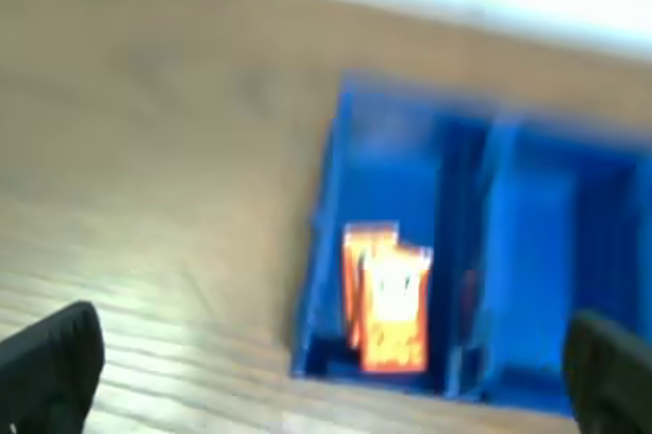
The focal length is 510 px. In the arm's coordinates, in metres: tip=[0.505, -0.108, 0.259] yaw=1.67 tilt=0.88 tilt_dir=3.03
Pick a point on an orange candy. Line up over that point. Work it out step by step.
Orange candy: at (384, 300)
Where the gripper would land: (249, 349)
Gap right in the image ≈ 0.073 m
Gap up in the image ≈ 0.030 m
Image right, in the arm's axes = (cos(yaw), sin(yaw)) = (cos(1.67), sin(1.67)) = (-0.099, 0.995)
Image up, in the arm's axes = (-sin(yaw), cos(yaw)) = (-0.995, -0.099)
Move = gap right × image right + gap up × image up = 0.073 × (-0.099, 0.995) + 0.030 × (-0.995, -0.099) = (-0.037, 0.070) m
Goal = tip + move = (0.505, -0.108) + (-0.037, 0.070) = (0.468, -0.038) m
Length of the move = √((-0.037)² + 0.070²) = 0.079 m
Lined up before moving (within 0.02 m)? 0.079 ≥ 0.02, so no
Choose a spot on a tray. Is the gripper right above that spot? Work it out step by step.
Tray: at (483, 245)
Where the gripper would land: (249, 349)
Gap right in the image ≈ 0.125 m
Gap up in the image ≈ 0.060 m
Image right, in the arm's axes = (cos(yaw), sin(yaw)) = (cos(1.67), sin(1.67)) = (-0.099, 0.995)
Image up, in the arm's axes = (-sin(yaw), cos(yaw)) = (-0.995, -0.099)
Move = gap right × image right + gap up × image up = 0.125 × (-0.099, 0.995) + 0.060 × (-0.995, -0.099) = (-0.072, 0.118) m
Goal = tip + move = (0.505, -0.108) + (-0.072, 0.118) = (0.433, 0.010) m
Length of the move = √((-0.072)² + 0.118²) = 0.138 m
Lined up (within 0.02 m)? 0.138 ≥ 0.02, so no
